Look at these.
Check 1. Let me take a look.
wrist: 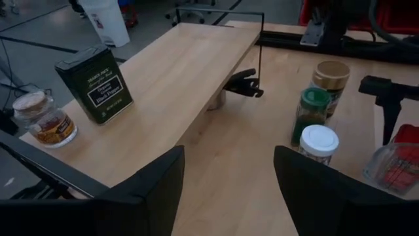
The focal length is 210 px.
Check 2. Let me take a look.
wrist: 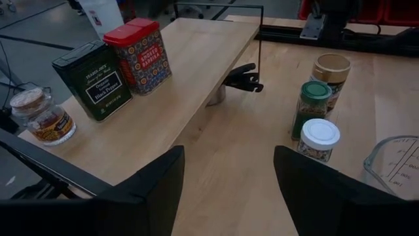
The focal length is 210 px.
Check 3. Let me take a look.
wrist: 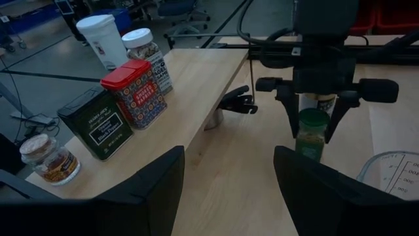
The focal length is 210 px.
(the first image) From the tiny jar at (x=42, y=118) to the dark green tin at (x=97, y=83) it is 69 mm.
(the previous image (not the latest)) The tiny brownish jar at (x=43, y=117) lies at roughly 231 mm from the camera.
